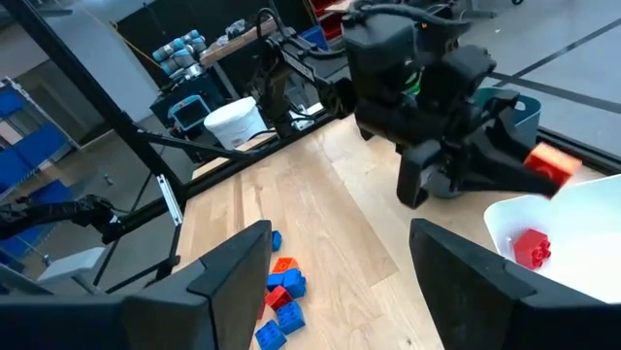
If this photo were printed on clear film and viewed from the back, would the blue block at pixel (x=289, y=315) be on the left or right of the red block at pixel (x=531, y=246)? Right
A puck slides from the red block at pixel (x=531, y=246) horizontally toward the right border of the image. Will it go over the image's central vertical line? No
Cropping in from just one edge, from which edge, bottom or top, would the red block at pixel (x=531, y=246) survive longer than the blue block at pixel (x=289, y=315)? Bottom
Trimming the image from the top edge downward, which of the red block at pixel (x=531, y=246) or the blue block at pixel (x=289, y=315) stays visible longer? The blue block
